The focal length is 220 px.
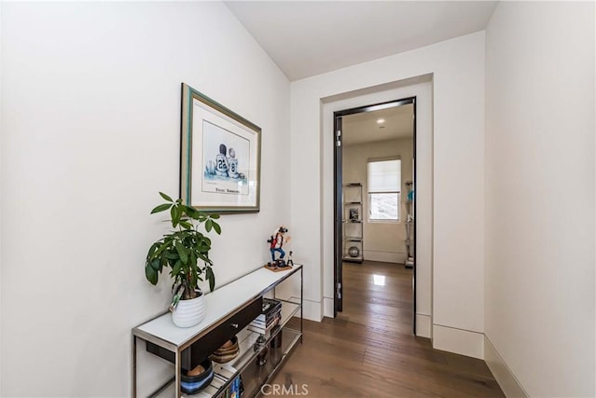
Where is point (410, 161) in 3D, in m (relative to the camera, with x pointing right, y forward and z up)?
(2.28, 4.49, 0.75)

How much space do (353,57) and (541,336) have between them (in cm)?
238

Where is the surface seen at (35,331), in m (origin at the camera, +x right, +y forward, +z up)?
(-0.87, 0.74, -0.44)

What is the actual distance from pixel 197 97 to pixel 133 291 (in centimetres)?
108

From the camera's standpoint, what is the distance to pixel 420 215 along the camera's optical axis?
7.02 ft

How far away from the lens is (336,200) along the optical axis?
253 cm

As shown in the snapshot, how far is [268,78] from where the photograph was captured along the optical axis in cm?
212

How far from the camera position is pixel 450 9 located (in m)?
1.59

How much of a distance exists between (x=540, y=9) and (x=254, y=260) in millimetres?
2303

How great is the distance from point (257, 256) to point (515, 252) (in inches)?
69.7

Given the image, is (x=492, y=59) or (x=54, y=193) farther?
(x=492, y=59)

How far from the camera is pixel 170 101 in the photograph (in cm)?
119

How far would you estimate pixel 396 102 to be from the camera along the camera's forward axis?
7.39ft

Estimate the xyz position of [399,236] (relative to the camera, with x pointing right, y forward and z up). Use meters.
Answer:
(2.11, 4.62, -0.78)

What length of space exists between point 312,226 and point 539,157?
1759mm

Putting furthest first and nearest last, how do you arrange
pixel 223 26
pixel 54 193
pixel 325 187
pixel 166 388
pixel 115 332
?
pixel 325 187, pixel 223 26, pixel 166 388, pixel 115 332, pixel 54 193

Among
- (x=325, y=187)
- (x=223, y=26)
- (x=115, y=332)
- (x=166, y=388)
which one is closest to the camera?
(x=115, y=332)

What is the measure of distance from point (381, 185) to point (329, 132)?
2711 mm

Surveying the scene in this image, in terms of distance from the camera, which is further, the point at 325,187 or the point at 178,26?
the point at 325,187

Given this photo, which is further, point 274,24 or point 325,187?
point 325,187

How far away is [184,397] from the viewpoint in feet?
3.45

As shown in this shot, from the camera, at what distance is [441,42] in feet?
6.30

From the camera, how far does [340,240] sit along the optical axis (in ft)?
8.67
